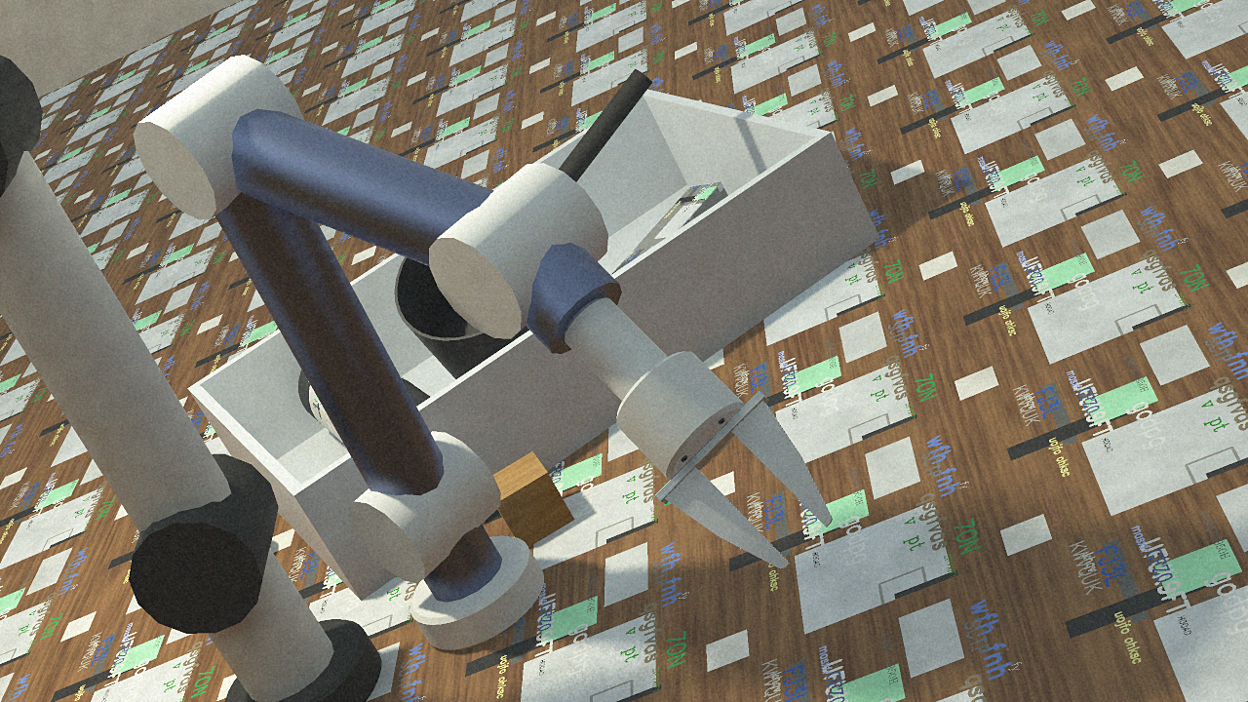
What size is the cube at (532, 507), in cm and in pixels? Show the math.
Real size: about 7.0 cm
Edges: (507, 466), (548, 534)
Apparent size = sqrt((548 - 507)^2 + (534 - 466)^2) = 79 px
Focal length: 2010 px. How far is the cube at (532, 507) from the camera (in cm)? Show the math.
Distance = focal length * real size / apparent size = 2010 * 7.0 / 79 = 178.1 cm
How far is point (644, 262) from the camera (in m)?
1.827
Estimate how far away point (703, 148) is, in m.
2.157
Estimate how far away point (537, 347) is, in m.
1.800
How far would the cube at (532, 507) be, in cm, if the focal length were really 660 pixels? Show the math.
Distance = focal length * real size / apparent size = 660 * 7.0 / 79 = 58.5 cm
